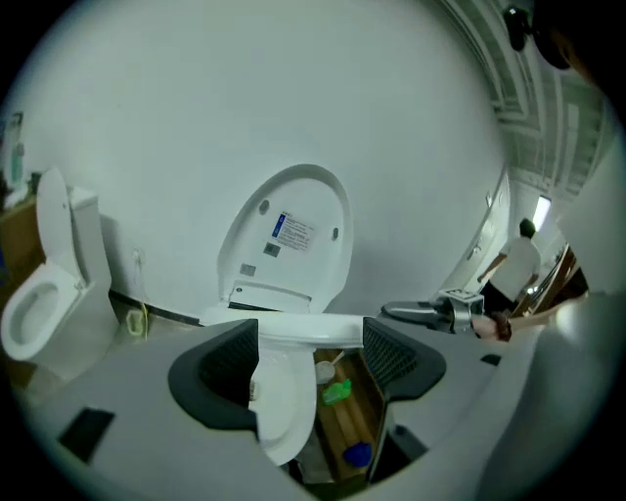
Q: in the picture how much farther away the spot at pixel (449, 272) is than the spot at pixel (290, 195)
A: 77.4 centimetres.
Q: in the picture how much farther away the spot at pixel (424, 276) is than the spot at pixel (286, 111)
A: 70.2 centimetres.
Q: in the picture how much farther away the spot at pixel (215, 272) is than the spot at pixel (277, 173)
A: 18.0 centimetres.
